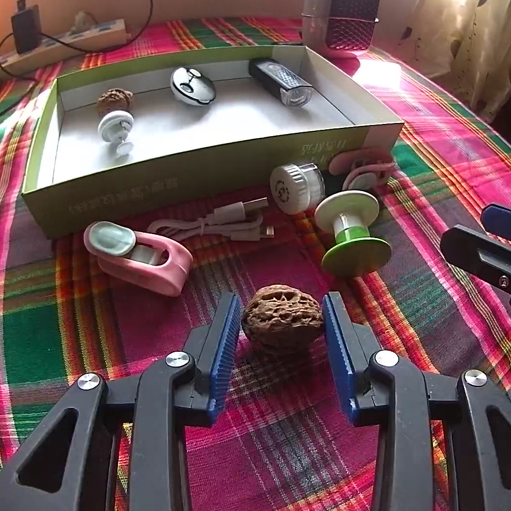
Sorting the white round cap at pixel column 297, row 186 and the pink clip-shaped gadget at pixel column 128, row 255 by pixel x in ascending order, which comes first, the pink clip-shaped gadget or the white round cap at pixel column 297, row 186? the pink clip-shaped gadget
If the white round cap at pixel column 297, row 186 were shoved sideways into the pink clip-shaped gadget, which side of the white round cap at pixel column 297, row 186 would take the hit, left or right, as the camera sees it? left
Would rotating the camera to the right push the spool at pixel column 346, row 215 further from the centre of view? no
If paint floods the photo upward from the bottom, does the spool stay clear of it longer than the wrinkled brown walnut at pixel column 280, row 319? yes
